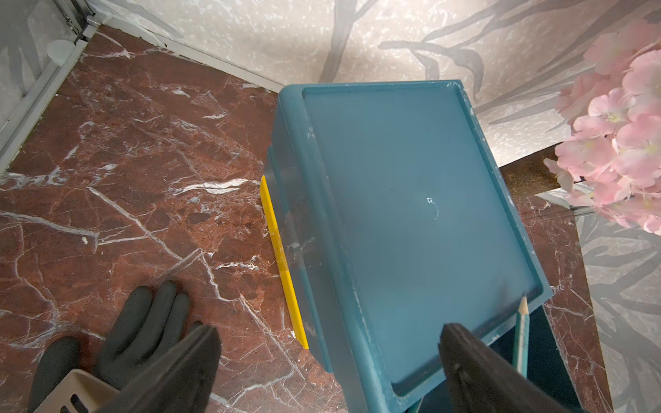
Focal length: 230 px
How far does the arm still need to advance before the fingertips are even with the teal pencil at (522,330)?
Approximately 2.2 in.

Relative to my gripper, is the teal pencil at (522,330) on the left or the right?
Right.

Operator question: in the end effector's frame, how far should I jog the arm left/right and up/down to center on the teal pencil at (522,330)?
Right 5.8 in, down 2.8 in.

